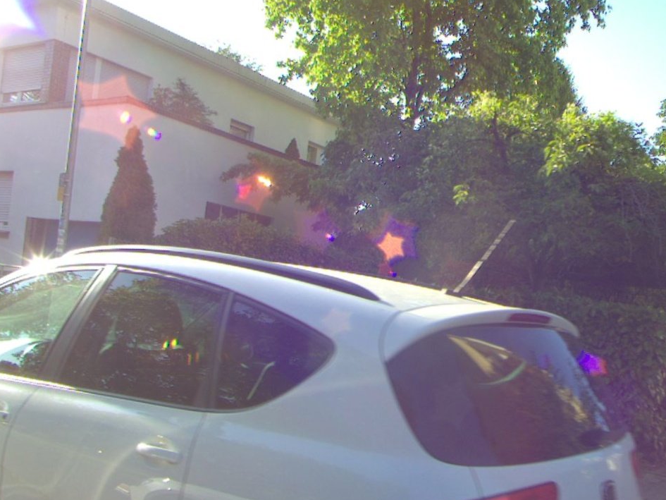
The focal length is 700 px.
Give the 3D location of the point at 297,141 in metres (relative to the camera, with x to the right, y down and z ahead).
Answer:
(-1.10, -3.51, 24.68)

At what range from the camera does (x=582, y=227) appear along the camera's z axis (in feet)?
26.2

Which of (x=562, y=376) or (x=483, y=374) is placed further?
(x=562, y=376)

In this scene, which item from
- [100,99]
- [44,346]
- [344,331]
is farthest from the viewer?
[100,99]

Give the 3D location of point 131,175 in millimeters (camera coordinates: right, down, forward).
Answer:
(-3100, -1103, 11895)

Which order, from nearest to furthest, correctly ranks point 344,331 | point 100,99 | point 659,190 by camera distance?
point 344,331
point 659,190
point 100,99

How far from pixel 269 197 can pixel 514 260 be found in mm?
7622

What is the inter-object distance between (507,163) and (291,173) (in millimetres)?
9182

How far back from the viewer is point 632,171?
273 inches

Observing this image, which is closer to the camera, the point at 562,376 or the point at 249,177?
the point at 562,376

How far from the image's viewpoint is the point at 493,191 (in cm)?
755

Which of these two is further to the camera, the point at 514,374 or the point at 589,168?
the point at 589,168

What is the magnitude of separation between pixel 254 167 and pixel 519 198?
1032 cm

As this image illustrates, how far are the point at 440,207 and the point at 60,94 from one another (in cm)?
1355

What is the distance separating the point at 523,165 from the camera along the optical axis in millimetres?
8070

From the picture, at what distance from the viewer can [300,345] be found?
2.04m

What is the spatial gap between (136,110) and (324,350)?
50.8 ft

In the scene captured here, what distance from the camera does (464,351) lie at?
1897 mm

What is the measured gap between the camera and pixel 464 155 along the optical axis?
8349 mm

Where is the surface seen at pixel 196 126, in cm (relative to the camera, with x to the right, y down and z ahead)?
(-313, -277, 1771)

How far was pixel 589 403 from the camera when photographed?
2.13m

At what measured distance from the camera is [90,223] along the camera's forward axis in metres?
17.2

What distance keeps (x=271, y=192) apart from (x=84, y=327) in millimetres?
16930
